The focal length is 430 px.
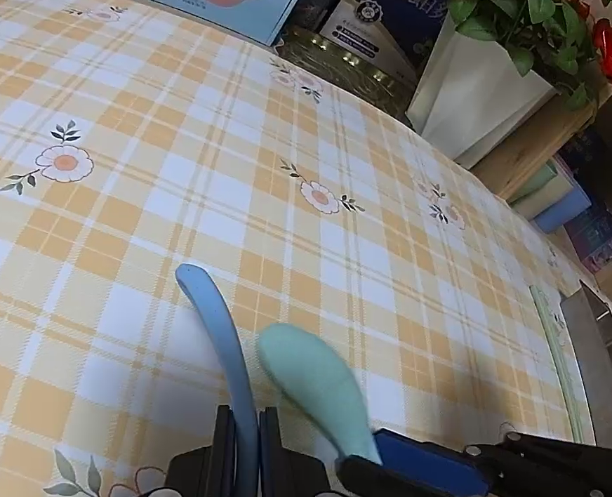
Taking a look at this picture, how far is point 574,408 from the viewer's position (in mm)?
336

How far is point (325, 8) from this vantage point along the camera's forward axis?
62.5 cm

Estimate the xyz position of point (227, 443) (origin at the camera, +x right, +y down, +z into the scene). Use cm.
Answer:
(-1.8, 4.7, 9.6)

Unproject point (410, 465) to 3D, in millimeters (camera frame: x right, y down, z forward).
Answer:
(49, 93, 169)

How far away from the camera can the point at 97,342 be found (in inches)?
6.00

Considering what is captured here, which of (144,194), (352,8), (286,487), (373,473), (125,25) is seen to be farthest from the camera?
(352,8)

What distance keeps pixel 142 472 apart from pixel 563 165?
80.3 centimetres

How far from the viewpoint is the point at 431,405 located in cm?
23.3

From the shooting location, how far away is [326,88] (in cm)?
44.6

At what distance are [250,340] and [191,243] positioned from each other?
5.8cm

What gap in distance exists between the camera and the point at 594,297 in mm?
457

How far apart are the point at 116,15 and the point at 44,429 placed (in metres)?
0.373

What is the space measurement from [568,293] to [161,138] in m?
0.534

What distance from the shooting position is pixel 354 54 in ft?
2.237

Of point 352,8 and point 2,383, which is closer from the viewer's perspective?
point 2,383

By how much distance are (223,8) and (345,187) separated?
0.332 metres

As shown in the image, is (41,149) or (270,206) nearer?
(41,149)

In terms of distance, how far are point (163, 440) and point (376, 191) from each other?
263 mm

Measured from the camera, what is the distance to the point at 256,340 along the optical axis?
0.194 m

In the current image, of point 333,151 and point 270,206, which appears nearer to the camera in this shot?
point 270,206

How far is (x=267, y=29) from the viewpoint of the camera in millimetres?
511

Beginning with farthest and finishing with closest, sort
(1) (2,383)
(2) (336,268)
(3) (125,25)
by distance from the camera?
(3) (125,25) → (2) (336,268) → (1) (2,383)

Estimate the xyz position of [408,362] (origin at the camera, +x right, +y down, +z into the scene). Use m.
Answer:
(0.061, 0.065, 0.244)
